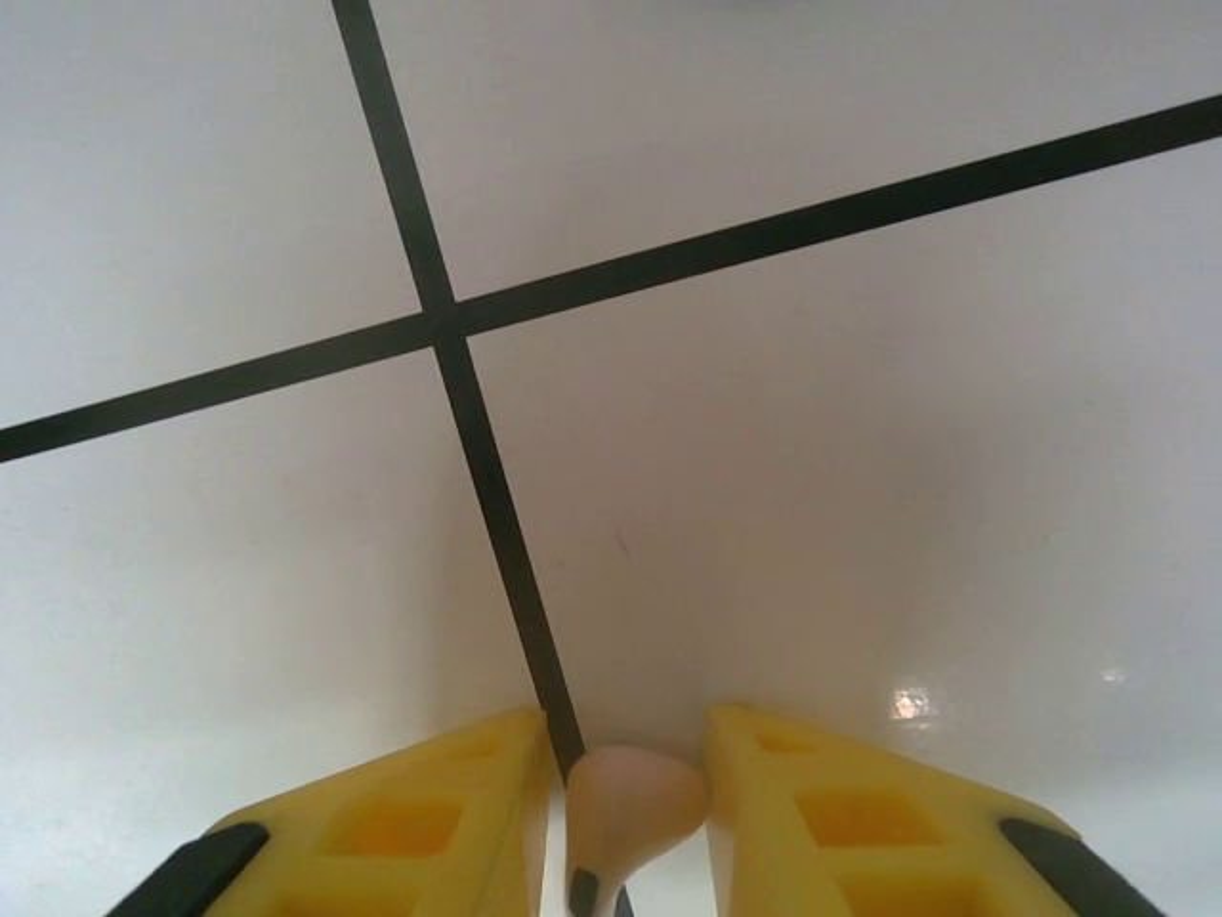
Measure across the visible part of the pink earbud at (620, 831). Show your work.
True span ~ 1.6 cm
Opposite edges: (566, 831), (697, 831)
Apparent span = 697 - 566 = 131 px
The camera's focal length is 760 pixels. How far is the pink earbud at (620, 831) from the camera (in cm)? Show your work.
Distance = focal length * true span / apparent span = 760 * 1.6 / 131 = 9.3 cm
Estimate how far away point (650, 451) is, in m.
0.086
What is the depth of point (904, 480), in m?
0.084
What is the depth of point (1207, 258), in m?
0.076
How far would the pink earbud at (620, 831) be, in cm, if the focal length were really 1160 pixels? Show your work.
Distance = focal length * true span / apparent span = 1160 * 1.6 / 131 = 14.2 cm
